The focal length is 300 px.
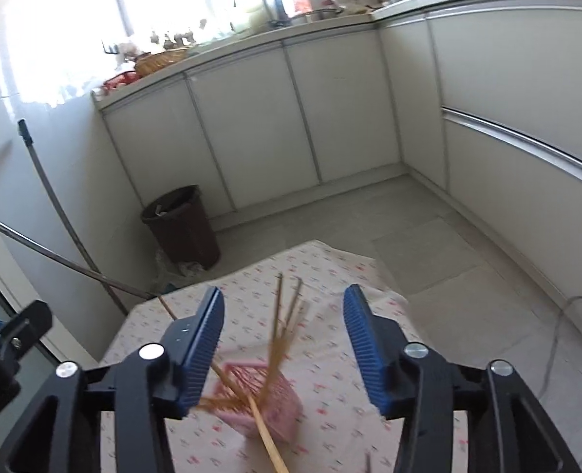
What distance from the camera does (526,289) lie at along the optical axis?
0.647 metres

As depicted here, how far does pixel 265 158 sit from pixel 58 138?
0.827m

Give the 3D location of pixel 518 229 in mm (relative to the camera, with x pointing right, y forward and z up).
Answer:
(617, 643, 10)

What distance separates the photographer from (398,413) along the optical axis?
6.2 cm

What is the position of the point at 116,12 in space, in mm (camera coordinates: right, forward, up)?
(-1058, 1200, 1337)

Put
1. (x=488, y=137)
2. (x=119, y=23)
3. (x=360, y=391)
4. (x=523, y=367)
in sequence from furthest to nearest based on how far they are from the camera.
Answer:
1. (x=119, y=23)
2. (x=488, y=137)
3. (x=523, y=367)
4. (x=360, y=391)

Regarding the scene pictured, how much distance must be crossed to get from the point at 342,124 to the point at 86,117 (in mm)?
1056

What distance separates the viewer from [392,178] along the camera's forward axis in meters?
1.379

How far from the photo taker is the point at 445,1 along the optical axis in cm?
52.7

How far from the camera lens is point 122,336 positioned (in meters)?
0.568

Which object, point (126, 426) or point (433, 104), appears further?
point (433, 104)

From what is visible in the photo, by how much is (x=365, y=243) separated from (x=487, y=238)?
1.462 ft

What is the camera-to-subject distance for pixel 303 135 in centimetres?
120.3

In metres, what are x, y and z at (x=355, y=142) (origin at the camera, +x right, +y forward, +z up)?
(0.285, 1.251, 0.407)

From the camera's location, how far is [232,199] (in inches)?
51.64

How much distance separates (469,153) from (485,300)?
0.438 meters

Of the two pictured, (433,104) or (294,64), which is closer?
(433,104)

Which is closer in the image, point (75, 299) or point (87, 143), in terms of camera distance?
point (75, 299)

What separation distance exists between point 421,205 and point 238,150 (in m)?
0.787

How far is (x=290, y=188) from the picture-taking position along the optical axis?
132.6cm

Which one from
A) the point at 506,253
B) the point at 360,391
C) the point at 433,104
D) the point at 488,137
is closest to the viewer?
the point at 360,391

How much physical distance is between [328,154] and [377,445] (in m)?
1.151

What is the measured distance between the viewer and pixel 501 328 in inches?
23.50
